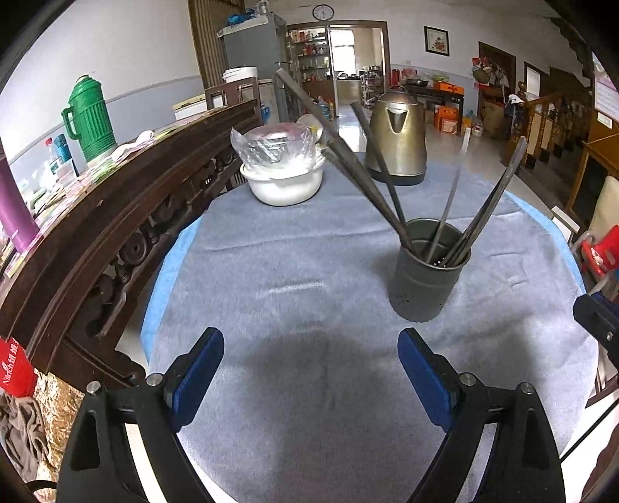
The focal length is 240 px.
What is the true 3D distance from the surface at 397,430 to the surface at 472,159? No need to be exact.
Around 319 cm

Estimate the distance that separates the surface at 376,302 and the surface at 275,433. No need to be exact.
Around 20 cm

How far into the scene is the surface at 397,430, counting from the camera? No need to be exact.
Around 18 cm

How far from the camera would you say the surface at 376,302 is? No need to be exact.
Around 30 cm

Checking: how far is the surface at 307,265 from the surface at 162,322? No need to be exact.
Around 24 cm

